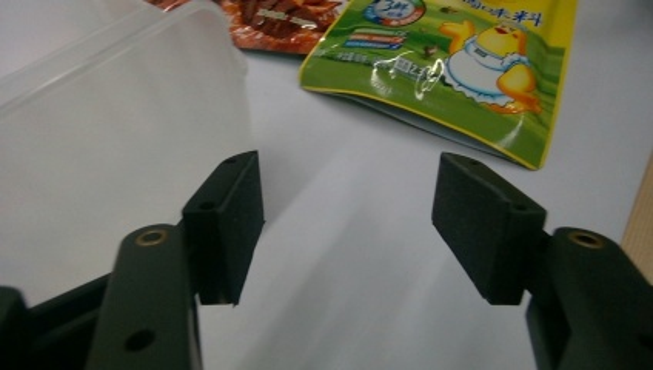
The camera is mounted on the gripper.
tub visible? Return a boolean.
true
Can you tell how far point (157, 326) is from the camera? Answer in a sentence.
The range from the camera to point (157, 326) is 2.1 in.
